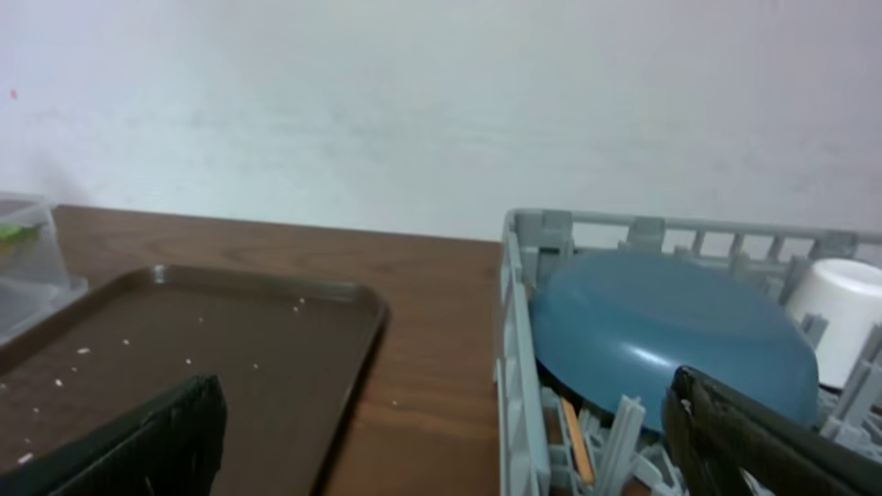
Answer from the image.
fingertip plane to the brown tray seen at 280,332:
27.8 cm
axial distance tip to the small white cup:
22.0 cm
L/R of the brown tray w.r.t. gripper:
left
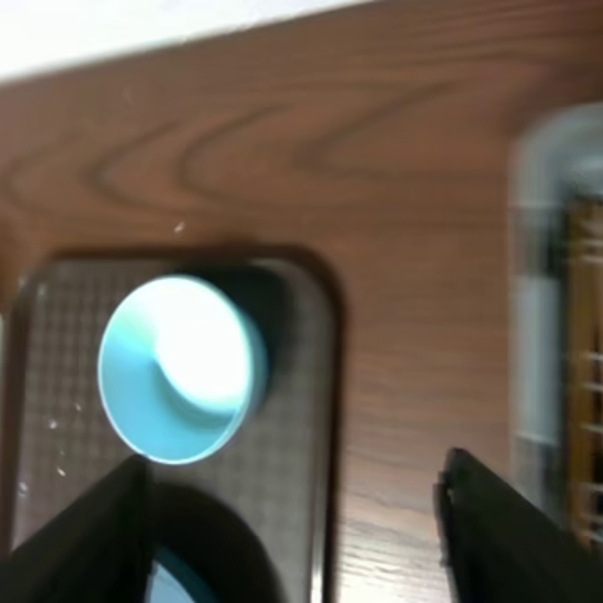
fingertip plane to the brown tray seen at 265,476:
21.4 cm
axial distance tip to the light blue bowl seen at 183,357:
27.4 cm
L/R of the brown tray w.r.t. gripper:
left
